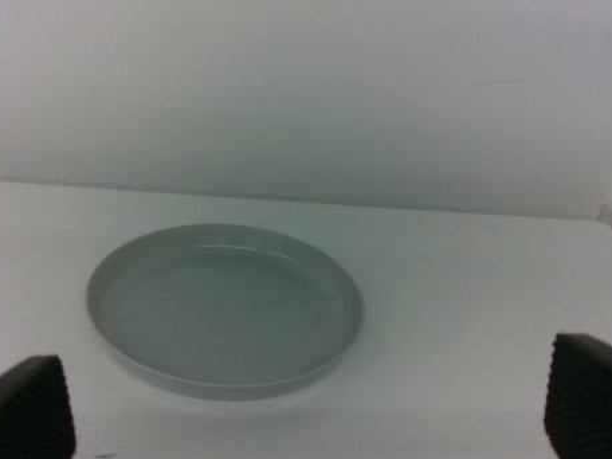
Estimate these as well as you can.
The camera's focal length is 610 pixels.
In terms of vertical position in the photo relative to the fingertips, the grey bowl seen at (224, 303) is further up.
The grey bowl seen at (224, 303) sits 12.5 inches from the gripper's fingertips.
